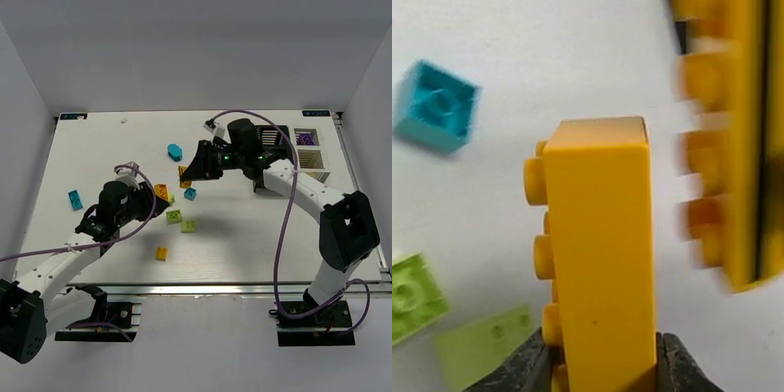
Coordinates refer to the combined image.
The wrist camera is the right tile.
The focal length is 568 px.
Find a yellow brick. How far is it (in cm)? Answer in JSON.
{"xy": [598, 248], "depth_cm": 10.9}
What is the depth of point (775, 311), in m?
0.47
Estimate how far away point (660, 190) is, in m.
0.40
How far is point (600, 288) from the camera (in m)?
0.11
